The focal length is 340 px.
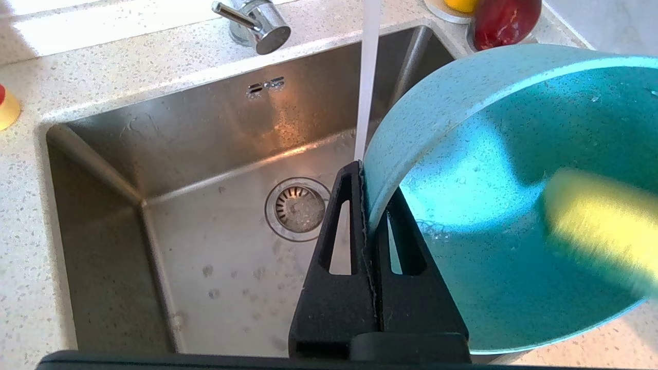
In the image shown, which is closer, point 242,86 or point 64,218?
point 64,218

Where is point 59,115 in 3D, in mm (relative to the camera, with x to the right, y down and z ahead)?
(-294, -79, 362)

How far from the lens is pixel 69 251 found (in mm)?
320

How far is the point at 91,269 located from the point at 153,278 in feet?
0.51

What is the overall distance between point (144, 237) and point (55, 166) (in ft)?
0.62

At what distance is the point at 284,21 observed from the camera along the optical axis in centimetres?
35.5

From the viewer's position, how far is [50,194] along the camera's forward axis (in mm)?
327

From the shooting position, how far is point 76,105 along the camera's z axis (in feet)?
1.20

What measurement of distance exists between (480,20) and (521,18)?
4.5 centimetres

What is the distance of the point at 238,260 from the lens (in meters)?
0.52

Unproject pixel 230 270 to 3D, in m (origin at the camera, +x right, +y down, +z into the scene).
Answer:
(-0.153, 0.127, 0.514)

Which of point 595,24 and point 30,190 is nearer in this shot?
point 30,190

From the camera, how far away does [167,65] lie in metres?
0.40

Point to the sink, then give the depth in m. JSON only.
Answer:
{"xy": [153, 169], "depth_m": 0.494}

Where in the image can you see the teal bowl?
(513, 215)

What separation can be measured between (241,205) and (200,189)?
0.247 ft

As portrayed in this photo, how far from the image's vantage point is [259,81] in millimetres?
443

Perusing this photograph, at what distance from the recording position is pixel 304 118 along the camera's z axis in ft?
1.79
